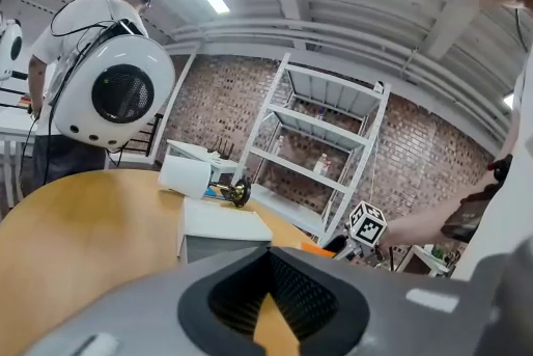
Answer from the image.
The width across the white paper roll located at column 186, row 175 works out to 7.0 inches.
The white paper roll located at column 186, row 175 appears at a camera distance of 21.2 inches.
